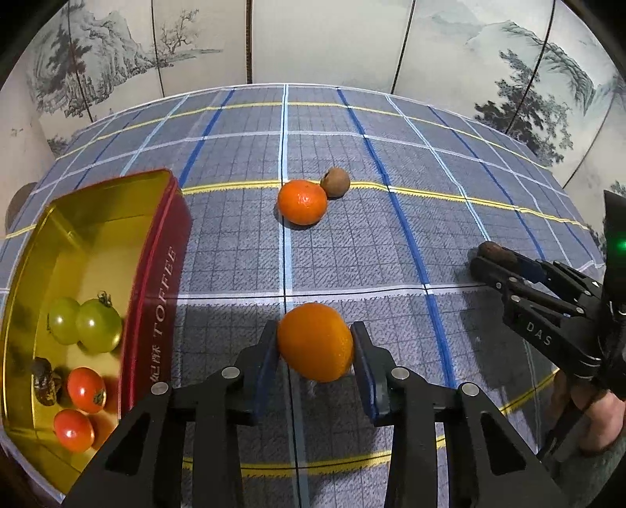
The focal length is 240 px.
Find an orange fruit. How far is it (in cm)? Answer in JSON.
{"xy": [316, 344], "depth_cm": 9.5}
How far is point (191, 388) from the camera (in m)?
0.068
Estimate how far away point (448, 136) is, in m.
0.326
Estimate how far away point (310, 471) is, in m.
0.098
